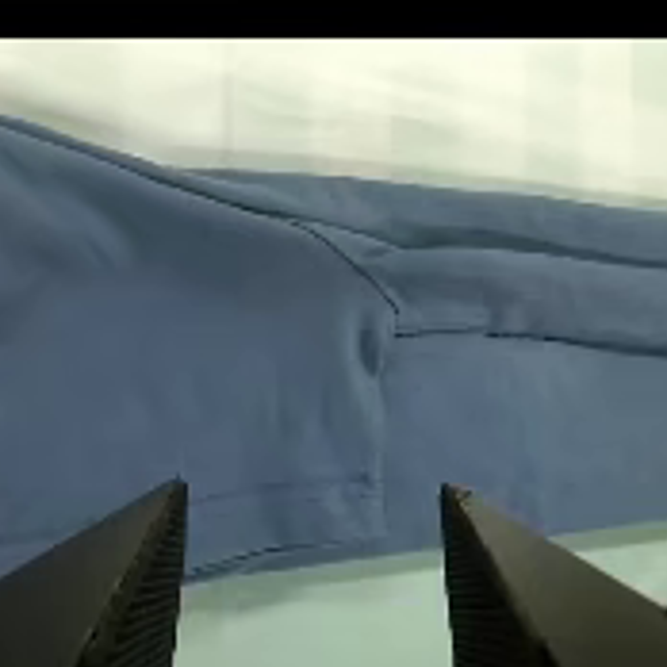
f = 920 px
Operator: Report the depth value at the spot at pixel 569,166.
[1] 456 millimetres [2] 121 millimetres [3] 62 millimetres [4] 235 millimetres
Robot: [1] 456 millimetres
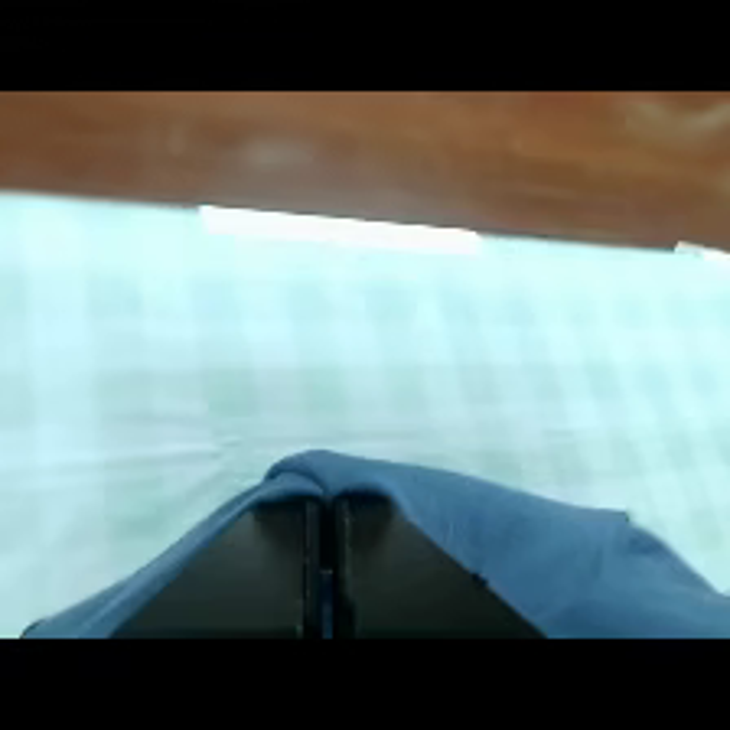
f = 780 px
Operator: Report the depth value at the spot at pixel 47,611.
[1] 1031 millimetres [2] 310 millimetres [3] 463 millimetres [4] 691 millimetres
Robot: [3] 463 millimetres
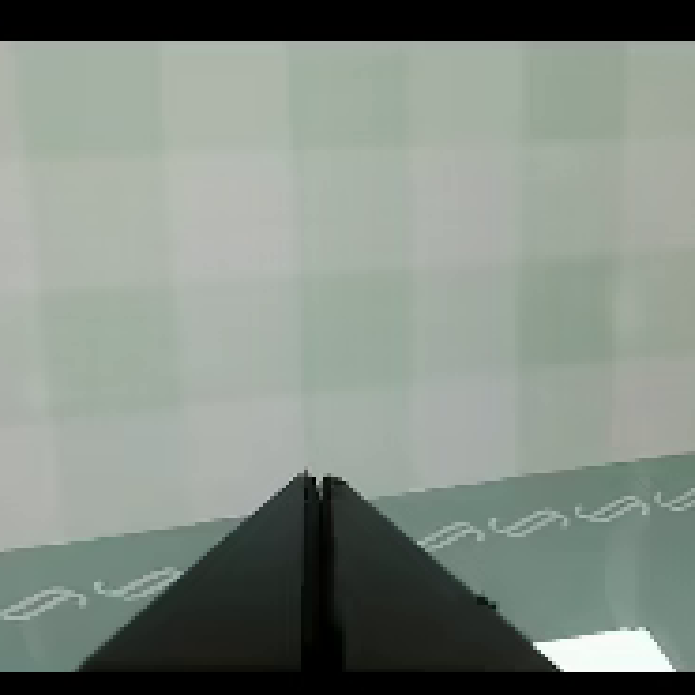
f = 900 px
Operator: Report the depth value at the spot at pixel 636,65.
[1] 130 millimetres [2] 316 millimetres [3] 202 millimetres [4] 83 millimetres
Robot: [2] 316 millimetres
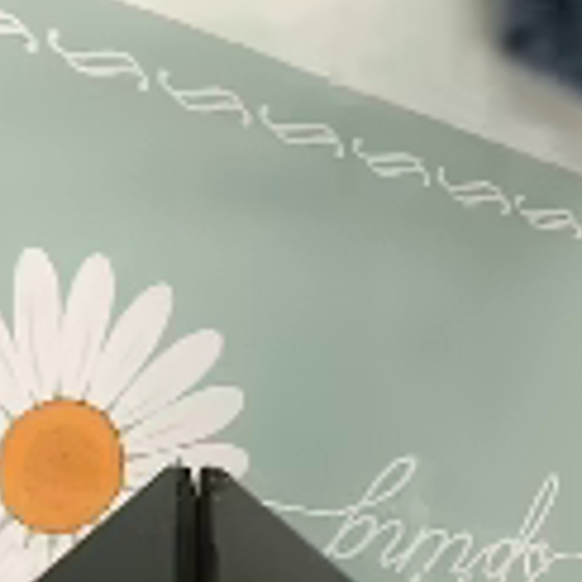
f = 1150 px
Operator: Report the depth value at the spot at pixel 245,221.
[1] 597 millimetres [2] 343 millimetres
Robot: [2] 343 millimetres
